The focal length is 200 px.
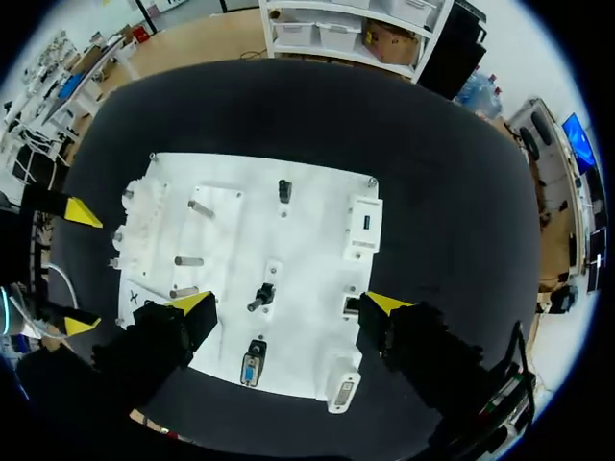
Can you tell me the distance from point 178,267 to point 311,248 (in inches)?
5.64

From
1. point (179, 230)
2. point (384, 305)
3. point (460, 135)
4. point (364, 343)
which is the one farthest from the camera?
point (460, 135)

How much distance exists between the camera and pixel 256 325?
0.177 meters

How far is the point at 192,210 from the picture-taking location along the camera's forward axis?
20.0cm

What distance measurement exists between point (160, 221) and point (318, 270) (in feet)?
0.612

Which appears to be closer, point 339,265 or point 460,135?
point 339,265

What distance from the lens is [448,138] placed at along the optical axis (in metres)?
0.220

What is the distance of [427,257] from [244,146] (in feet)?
0.807

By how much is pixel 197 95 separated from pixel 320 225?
0.284m

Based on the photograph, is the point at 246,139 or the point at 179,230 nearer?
the point at 179,230

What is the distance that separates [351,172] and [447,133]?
18.6 cm

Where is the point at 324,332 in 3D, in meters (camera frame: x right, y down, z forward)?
(0.026, 0.102, 0.173)

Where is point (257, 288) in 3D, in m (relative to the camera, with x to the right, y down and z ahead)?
(-0.038, 0.060, 0.184)

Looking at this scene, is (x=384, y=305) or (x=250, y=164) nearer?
(x=384, y=305)

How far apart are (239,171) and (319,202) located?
9.2cm

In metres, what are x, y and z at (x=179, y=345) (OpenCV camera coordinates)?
(-0.047, 0.048, 0.061)

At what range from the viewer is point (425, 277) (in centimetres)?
18.7

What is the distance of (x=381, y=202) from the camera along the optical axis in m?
0.176

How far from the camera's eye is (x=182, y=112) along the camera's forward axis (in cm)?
24.4

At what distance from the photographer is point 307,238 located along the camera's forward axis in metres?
0.193

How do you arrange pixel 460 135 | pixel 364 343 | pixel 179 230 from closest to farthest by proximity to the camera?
pixel 364 343 < pixel 179 230 < pixel 460 135

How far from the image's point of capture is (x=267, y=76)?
0.827 feet

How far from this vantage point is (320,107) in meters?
0.233
